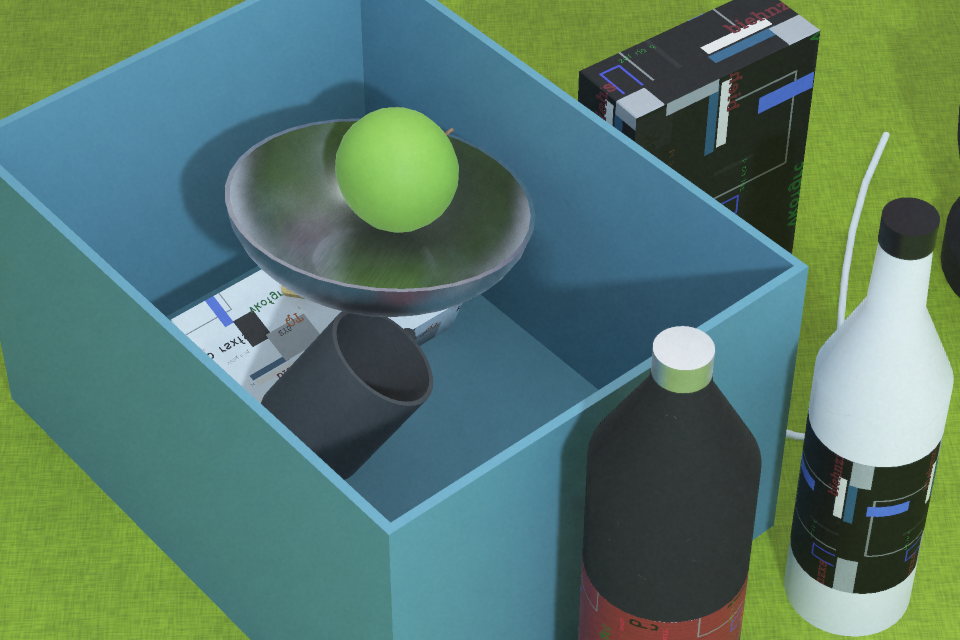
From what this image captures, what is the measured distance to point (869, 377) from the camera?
4.179 ft

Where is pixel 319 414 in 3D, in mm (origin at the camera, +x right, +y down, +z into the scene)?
(-94, 55, 1386)

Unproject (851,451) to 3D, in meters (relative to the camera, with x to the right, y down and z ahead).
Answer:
(0.204, 0.072, 1.303)

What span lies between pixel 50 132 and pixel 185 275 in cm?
18.8

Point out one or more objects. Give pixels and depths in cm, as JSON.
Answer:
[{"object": "bottle", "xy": [669, 505], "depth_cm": 116.5}]

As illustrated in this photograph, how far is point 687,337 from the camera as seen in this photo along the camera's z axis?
114.9 centimetres

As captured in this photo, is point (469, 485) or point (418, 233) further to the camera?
point (418, 233)

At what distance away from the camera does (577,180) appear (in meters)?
1.452

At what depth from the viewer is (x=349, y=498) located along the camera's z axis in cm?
119.5

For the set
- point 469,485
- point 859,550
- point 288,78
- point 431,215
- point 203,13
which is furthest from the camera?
point 203,13

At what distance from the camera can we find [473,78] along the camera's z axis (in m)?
1.491

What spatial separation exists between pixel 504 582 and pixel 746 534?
5.87 inches

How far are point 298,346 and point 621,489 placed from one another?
0.393m

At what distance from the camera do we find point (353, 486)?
1490mm

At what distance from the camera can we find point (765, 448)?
1.406 m

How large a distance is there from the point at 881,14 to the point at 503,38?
0.296m

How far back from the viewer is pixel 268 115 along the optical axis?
155.7cm

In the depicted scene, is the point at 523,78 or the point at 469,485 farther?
the point at 523,78
